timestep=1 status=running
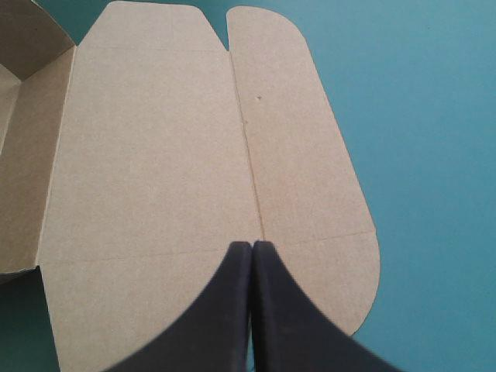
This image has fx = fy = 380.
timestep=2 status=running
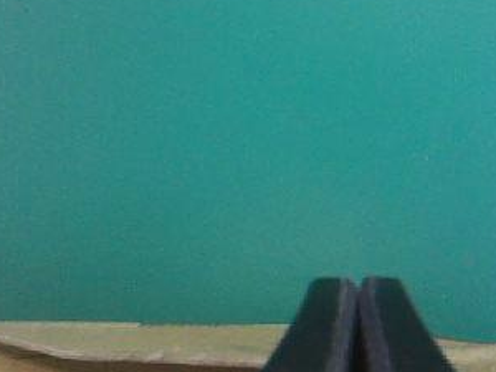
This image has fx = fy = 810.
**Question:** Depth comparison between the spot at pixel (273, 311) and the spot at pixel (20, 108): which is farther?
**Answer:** spot at pixel (20, 108)

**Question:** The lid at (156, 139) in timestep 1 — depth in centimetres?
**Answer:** 39.3

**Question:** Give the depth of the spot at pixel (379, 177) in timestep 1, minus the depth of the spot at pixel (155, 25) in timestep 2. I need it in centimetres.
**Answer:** -6.5

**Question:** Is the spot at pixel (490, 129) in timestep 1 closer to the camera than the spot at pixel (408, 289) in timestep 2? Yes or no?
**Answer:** no

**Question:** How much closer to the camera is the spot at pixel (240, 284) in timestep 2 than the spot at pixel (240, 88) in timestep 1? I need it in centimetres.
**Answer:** 6.3

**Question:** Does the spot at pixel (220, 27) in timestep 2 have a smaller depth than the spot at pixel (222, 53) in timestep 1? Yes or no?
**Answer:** yes

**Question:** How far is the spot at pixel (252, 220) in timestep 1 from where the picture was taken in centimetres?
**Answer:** 35.1

